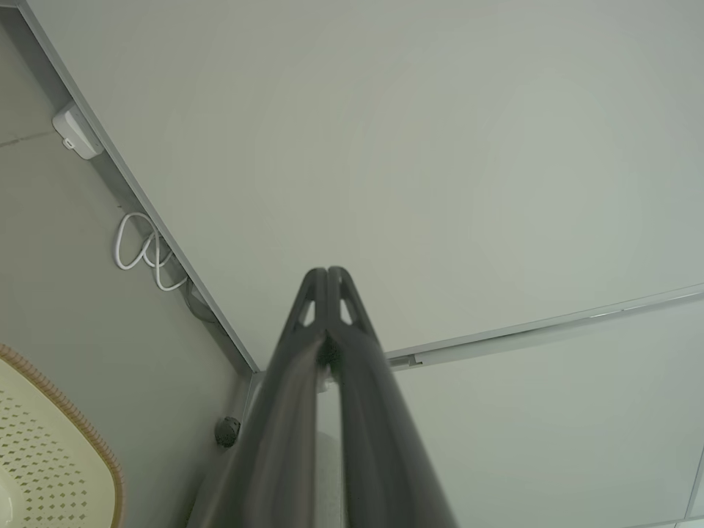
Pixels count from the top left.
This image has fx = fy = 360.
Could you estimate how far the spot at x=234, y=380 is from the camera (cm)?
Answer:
97.5
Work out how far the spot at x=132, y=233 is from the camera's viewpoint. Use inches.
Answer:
29.2
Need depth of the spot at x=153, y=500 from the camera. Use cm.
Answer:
62.7
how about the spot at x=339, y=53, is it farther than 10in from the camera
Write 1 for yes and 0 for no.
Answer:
1
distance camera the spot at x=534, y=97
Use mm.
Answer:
602
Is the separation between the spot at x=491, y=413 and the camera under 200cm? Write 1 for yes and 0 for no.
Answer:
1
